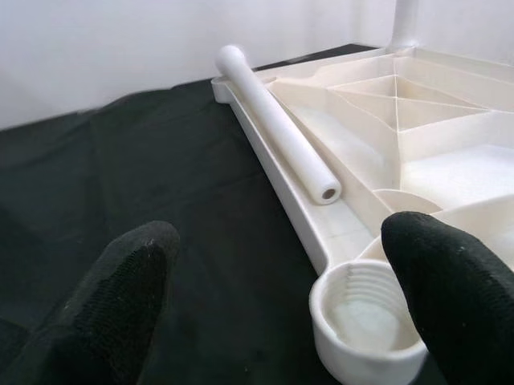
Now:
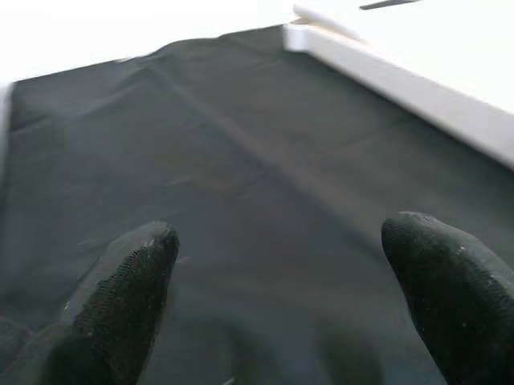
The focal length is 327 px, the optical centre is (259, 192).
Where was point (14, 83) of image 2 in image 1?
out of view
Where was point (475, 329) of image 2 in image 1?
on the gripper
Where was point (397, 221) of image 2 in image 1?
on the gripper
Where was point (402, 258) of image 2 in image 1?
on the gripper
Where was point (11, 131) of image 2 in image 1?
out of view
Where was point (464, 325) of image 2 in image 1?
on the gripper
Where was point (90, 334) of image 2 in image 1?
on the gripper
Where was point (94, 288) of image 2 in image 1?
on the gripper
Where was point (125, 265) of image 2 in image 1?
on the gripper
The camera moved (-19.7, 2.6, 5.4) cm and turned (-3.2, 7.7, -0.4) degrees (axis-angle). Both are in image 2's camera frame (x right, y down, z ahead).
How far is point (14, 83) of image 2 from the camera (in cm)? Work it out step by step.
In image 1: out of view, so can't triangulate
Estimated depth: about 48.1 cm
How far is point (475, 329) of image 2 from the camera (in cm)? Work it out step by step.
In image 1: it moves with the camera, so can't triangulate
Estimated depth: about 6.4 cm
